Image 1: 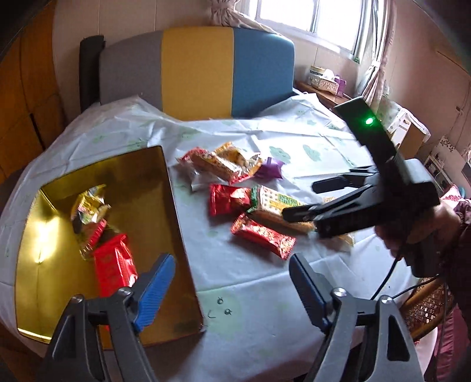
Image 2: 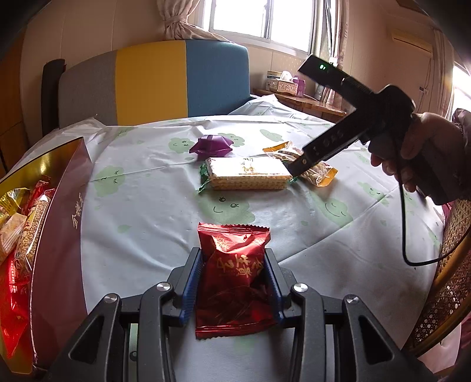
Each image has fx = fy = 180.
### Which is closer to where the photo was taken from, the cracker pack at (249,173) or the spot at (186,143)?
the cracker pack at (249,173)

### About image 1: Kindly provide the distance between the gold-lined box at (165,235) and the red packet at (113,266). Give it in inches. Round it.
about 3 in

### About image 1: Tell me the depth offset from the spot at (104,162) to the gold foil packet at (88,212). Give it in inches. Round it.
about -2 in

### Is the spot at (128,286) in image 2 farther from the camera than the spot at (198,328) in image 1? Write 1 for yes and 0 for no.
0

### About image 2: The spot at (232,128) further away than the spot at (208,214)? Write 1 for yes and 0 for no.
1

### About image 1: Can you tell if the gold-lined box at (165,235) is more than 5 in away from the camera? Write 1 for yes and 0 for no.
1

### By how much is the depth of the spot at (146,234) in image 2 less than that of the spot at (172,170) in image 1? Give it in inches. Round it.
7 in

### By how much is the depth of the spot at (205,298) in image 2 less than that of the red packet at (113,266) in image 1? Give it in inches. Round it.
3 in

